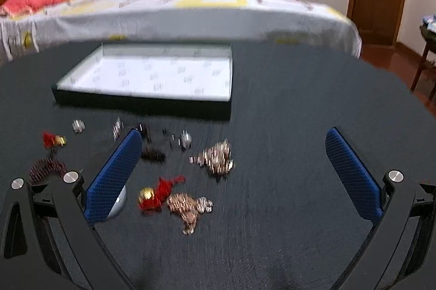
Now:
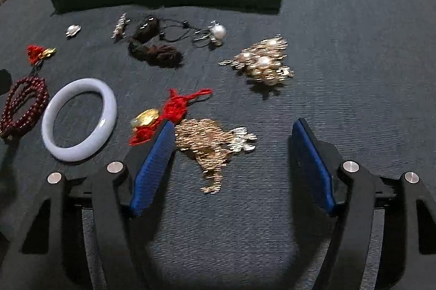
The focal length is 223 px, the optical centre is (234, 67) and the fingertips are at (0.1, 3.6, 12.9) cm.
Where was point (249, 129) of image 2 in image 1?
[208, 198]
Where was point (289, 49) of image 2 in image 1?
[235, 149]
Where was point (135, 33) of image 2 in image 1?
[129, 135]
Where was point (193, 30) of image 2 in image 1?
[170, 136]
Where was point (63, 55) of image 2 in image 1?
[75, 146]
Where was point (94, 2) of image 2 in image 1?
[91, 103]
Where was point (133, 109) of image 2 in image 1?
[136, 187]
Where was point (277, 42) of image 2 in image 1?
[224, 146]
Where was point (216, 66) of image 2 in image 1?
[187, 162]
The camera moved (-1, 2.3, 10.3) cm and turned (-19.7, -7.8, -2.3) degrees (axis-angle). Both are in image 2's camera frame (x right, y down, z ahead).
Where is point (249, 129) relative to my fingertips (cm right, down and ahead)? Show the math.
In image 1: (208, 198)
Lens distortion: too large to triangulate
Estimated depth ≈ 13.2 cm
Right of the camera = (x - centre x) * depth / focal length = (249 - 234) * 13.2 / 223 = 0.9 cm
Down from the camera = (y - centre y) * depth / focal length = (129 - 67) * 13.2 / 223 = 3.7 cm
Offset = (right, down, depth) - fingertips = (0.9, 3.7, 13.2) - (0.1, 3.6, 12.9) = (0.8, 0.1, 0.3) cm
Between the fingers? yes
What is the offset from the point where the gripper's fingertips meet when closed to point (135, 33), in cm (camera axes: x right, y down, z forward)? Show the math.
In image 1: (129, 135)
Lens distortion: too large to triangulate
Estimated depth ≈ 18.8 cm
Right of the camera ≈ -9.0 cm
Down from the camera ≈ -3.1 cm
Offset = (right, down, depth) - fingertips = (-9.0, -3.1, 18.8) - (0.1, 3.6, 12.9) = (-9.1, -6.7, 5.9) cm
Between the fingers? no
